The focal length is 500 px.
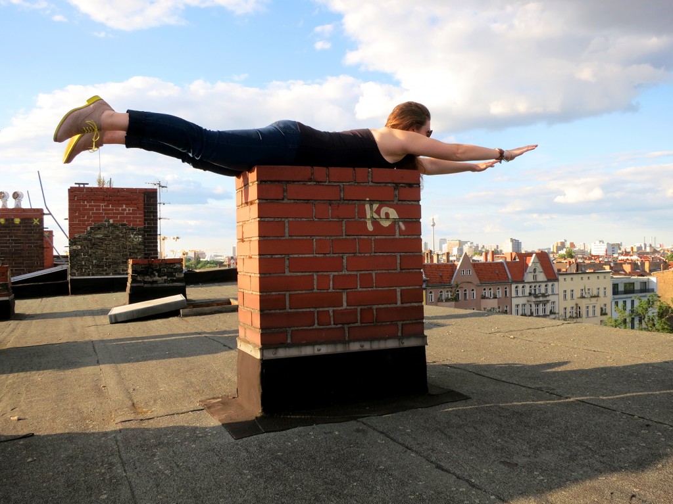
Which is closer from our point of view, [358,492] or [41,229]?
[358,492]

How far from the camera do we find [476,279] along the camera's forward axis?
67324mm

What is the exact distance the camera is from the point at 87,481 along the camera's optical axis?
1.79 metres

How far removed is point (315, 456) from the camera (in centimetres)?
193

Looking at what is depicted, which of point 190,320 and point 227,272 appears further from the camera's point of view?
point 227,272

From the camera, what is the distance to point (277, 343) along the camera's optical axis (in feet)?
8.10

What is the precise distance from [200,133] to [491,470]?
1947 millimetres

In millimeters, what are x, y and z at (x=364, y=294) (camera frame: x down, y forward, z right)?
(222, 2606, 147)

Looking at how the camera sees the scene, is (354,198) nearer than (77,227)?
Yes

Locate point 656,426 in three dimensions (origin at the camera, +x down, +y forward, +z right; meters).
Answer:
(0.73, 2.09, 1.34)

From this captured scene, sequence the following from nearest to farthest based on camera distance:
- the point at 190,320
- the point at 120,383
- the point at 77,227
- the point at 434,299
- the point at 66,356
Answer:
1. the point at 120,383
2. the point at 66,356
3. the point at 190,320
4. the point at 77,227
5. the point at 434,299

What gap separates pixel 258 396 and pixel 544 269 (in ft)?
261

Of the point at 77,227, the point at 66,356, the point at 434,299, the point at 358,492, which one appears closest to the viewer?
the point at 358,492

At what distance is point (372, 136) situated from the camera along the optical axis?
2.69m

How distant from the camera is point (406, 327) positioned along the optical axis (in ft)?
8.82

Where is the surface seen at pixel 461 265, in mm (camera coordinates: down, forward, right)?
(1734, 66135, 16491)

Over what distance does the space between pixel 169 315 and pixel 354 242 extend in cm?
546

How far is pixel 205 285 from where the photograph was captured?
45.7ft

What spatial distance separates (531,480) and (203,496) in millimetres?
1083

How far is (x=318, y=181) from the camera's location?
2539 millimetres

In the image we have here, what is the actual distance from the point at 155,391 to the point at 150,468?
4.06 feet

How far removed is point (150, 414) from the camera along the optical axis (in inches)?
100

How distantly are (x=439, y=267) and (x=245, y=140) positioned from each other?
65.0 meters
